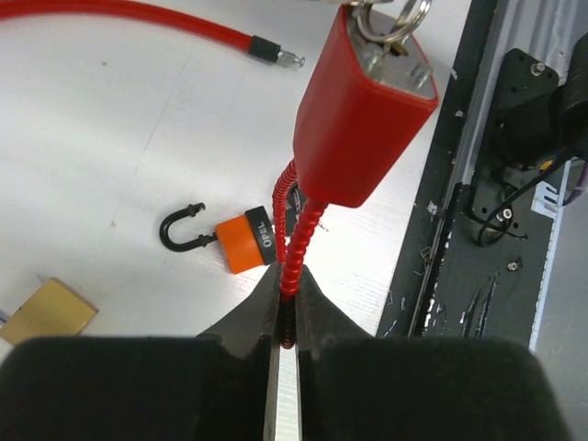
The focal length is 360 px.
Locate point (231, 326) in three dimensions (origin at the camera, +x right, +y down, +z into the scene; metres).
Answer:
(-0.015, 0.023, 0.082)

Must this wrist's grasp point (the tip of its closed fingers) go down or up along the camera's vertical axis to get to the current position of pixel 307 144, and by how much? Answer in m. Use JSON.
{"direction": "up", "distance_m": 0.036}

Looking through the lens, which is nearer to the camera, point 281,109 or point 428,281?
point 281,109

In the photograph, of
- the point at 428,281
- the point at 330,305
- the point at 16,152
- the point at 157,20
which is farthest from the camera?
the point at 428,281

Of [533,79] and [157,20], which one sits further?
[533,79]

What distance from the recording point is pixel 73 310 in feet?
0.808

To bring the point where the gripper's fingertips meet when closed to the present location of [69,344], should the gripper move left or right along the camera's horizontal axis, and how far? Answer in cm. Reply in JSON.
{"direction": "left", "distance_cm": 1.8}

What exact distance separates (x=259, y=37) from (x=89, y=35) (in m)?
0.136

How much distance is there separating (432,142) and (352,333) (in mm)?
337

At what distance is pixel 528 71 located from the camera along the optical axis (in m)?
0.383

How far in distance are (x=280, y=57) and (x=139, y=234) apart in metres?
0.192

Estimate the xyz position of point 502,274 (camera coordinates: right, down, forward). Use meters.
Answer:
(0.206, 0.049, 0.354)

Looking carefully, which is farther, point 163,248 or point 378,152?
point 163,248

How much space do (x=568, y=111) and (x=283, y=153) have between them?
22.7 centimetres

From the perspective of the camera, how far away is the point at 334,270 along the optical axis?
0.313 m

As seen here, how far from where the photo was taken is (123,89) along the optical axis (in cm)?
28.4

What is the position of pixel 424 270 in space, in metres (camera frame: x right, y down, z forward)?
(0.128, 0.045, 0.355)

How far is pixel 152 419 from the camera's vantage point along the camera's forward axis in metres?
0.030

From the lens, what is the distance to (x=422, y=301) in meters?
0.343

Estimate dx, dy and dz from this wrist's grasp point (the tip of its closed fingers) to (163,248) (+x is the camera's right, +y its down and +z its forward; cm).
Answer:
(-10.0, 0.0, 13.0)

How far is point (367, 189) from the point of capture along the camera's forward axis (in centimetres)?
7.6

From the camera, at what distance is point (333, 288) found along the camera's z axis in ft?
1.021

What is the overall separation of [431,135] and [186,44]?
0.244 meters

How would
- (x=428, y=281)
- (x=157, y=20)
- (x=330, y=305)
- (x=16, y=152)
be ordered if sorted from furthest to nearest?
(x=428, y=281) > (x=157, y=20) > (x=16, y=152) > (x=330, y=305)

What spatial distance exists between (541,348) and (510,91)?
0.269m

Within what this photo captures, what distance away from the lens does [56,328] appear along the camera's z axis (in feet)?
0.793

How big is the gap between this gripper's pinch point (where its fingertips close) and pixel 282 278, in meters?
0.041
